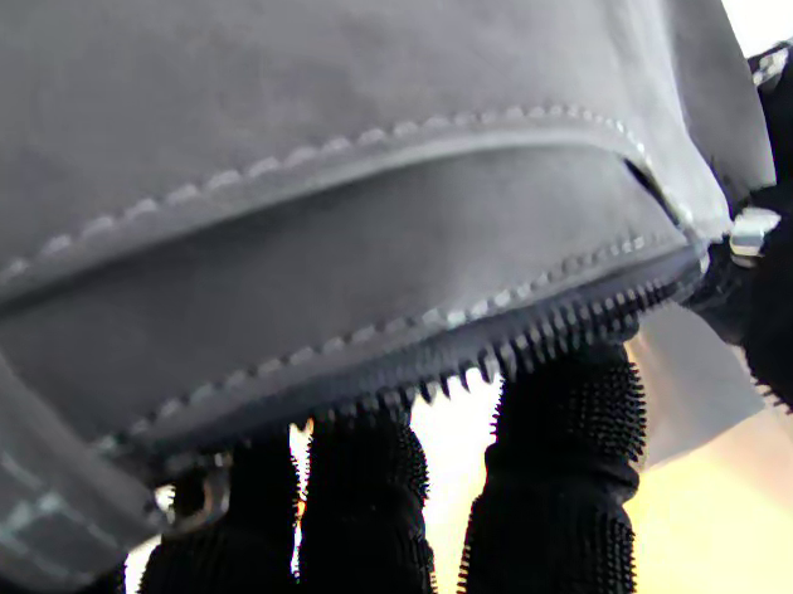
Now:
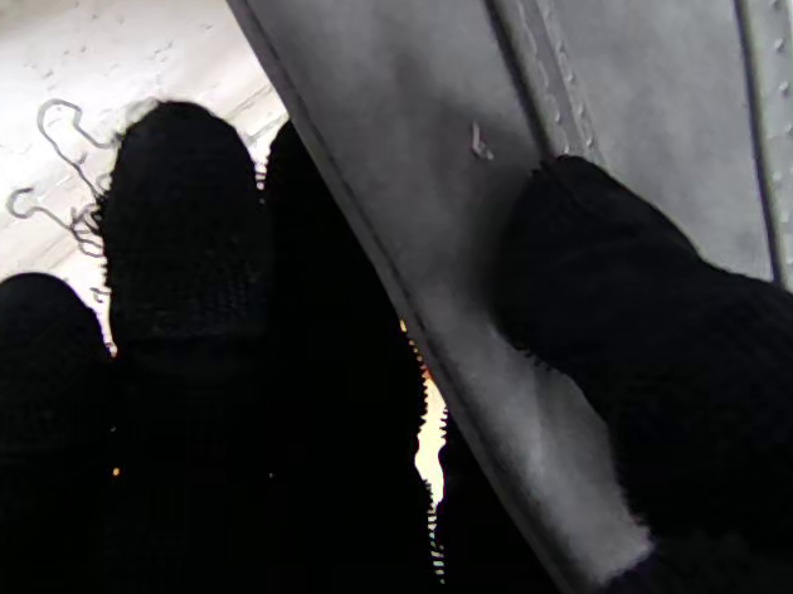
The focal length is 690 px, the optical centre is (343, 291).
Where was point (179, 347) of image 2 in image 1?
moved
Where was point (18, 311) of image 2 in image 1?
moved
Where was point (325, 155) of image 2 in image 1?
moved
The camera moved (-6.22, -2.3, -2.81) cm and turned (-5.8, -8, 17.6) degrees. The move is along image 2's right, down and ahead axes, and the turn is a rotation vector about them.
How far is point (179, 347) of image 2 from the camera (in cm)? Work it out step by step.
Same point in image 1: it moved, so can't triangulate
Estimated depth ≈ 8.4 cm
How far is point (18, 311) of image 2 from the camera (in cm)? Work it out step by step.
Same point in image 1: it moved, so can't triangulate
Estimated depth ≈ 8.7 cm
